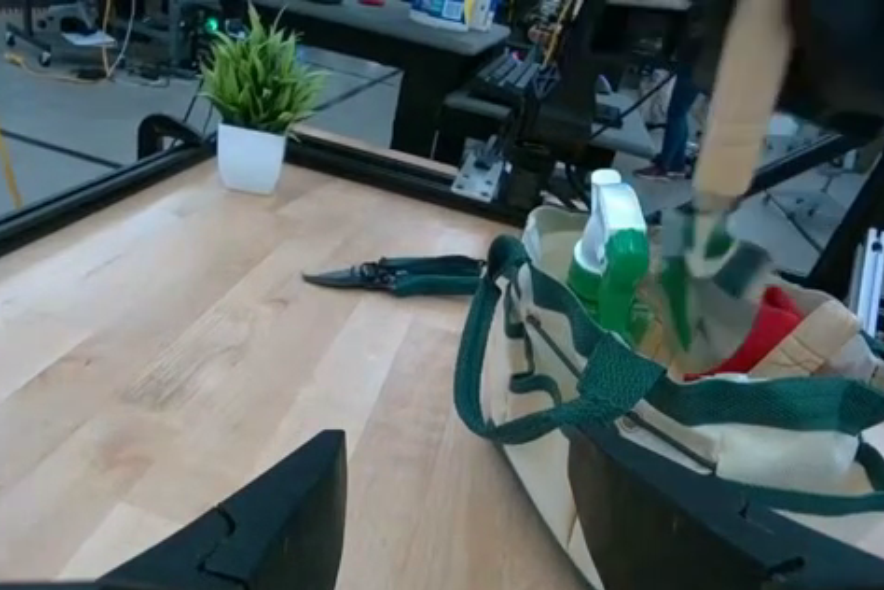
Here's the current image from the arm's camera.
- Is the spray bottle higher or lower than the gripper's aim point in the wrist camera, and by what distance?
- Up by 1.0 cm
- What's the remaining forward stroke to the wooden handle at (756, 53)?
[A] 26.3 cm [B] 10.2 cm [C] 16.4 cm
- B
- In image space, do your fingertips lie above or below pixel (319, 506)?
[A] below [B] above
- B
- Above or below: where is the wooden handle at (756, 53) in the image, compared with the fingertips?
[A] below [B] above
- B
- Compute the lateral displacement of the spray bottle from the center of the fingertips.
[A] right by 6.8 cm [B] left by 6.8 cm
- A
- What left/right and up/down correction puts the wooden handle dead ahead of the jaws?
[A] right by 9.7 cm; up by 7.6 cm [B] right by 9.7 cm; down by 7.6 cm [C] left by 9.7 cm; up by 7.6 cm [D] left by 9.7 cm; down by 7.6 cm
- A
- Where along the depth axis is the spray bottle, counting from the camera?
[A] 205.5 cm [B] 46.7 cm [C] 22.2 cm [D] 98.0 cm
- C
